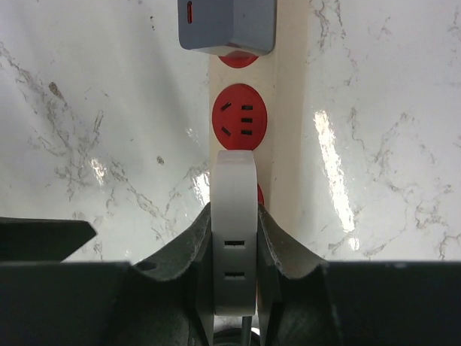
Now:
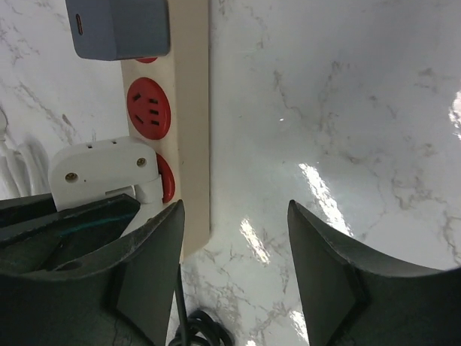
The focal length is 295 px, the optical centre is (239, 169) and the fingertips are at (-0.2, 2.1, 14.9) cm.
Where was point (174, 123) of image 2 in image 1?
[271, 131]
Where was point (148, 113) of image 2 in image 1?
[239, 123]
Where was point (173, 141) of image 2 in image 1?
[267, 152]
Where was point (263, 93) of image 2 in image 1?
[336, 122]
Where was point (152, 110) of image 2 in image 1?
[244, 118]
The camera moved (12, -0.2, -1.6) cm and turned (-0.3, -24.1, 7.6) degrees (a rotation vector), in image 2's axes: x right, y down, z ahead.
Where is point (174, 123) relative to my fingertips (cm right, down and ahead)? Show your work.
Same point in image 1: (271, 131)
Lens distortion: small
Without the rotation = (271, 131) rotated by (0.3, 24.1, -7.6) degrees = (404, 110)
Parallax in x = 404 - 174 = 230 px
Pixels from centre = 404 - 239 = 165 px
Depth = (focal length · move right - pixels from centre · move ahead) / parallax = (295 · 12 - 165 · (-1.6)) / 230 = (3540 - (-264)) / 230 = 3804 / 230 = 16.5 cm
Right of the camera = (x - centre x) · depth / focal length = (174 - 239) · 16.5 / 295 = -3.6 cm
Down from the camera = (y - centre y) · depth / focal length = (123 - 169) · 16.5 / 295 = -2.6 cm
Offset = (right, down, depth) - fingertips = (-3.6, -2.6, 16.5) - (-0.2, 2.1, 14.9) = (-3.4, -4.7, 1.6) cm
Would the fingertips close on that exact spot? no
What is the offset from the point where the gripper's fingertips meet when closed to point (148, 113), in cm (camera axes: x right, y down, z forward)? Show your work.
Same point in image 1: (239, 123)
Lens distortion: small
Without the rotation = (239, 123) rotated by (0.3, 24.1, -7.6) degrees = (363, 109)
Parallax in x = 363 - 148 = 215 px
Pixels from centre = 363 - 239 = 124 px
Depth = (focal length · move right - pixels from centre · move ahead) / parallax = (295 · 12 - 124 · (-1.6)) / 215 = (3540 - (-198.4)) / 215 = 3738.4 / 215 = 17.4 cm
Right of the camera = (x - centre x) · depth / focal length = (148 - 239) · 17.4 / 295 = -5.4 cm
Down from the camera = (y - centre y) · depth / focal length = (113 - 169) · 17.4 / 295 = -3.3 cm
Offset = (right, down, depth) - fingertips = (-5.4, -3.3, 17.4) - (-0.2, 2.1, 14.9) = (-5.2, -5.4, 2.5) cm
Would the fingertips close on that exact spot? no
